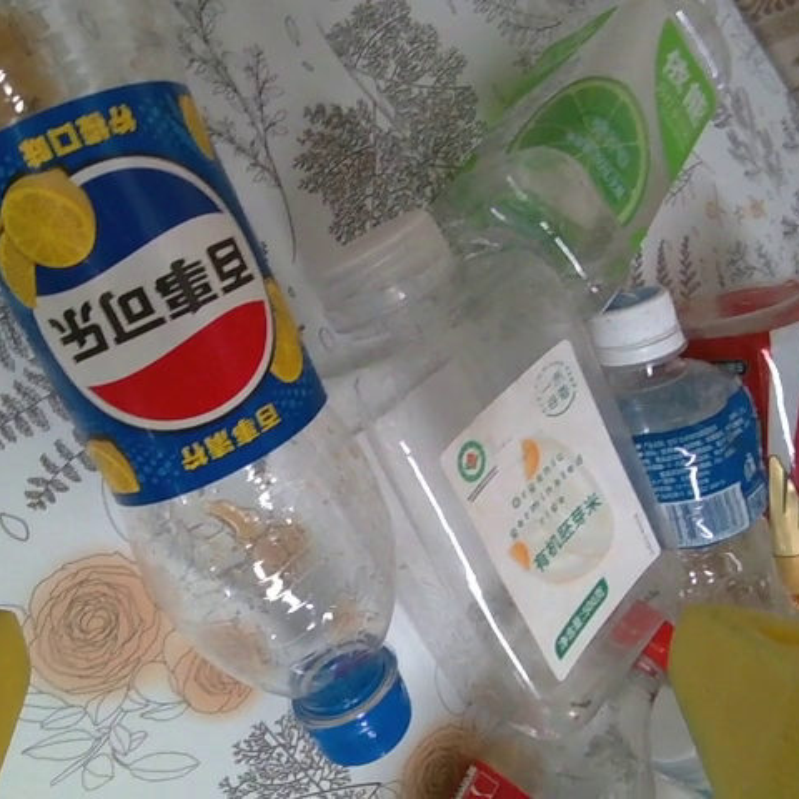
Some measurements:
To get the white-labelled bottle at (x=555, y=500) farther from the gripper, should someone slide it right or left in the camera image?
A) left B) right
B
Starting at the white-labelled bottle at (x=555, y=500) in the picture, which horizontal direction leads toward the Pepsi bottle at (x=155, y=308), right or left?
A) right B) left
B
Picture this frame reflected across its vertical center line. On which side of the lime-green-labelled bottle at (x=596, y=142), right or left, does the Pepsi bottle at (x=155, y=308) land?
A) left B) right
B
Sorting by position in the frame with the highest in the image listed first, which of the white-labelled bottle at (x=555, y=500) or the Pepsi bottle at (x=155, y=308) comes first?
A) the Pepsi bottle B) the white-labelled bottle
A
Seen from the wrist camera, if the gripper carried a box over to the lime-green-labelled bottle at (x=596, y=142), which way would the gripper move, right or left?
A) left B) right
B
